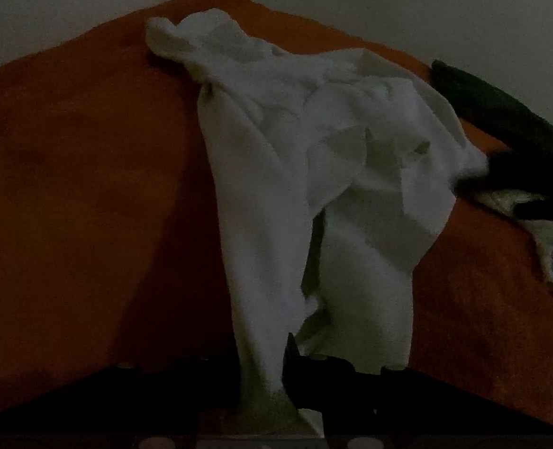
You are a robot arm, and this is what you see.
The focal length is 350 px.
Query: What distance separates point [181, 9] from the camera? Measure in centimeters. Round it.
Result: 62
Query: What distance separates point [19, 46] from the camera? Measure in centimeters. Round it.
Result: 36
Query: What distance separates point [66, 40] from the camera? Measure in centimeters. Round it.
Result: 45
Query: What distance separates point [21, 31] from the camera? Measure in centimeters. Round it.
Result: 35
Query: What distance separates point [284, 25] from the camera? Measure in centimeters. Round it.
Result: 72
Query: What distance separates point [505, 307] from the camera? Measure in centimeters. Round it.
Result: 26
